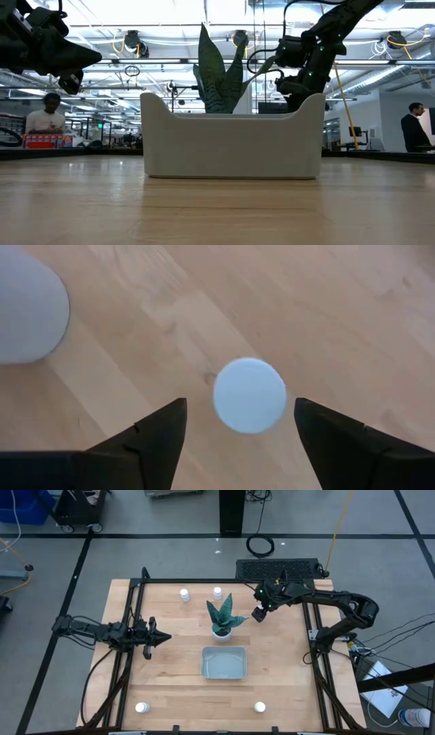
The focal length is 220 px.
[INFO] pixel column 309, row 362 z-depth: 17 cm.
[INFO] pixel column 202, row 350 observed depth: 18 cm.
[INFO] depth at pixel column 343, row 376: 17 cm.
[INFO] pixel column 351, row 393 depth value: 17 cm.
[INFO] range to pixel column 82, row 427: 18 cm.
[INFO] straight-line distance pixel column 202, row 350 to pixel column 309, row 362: 9 cm.
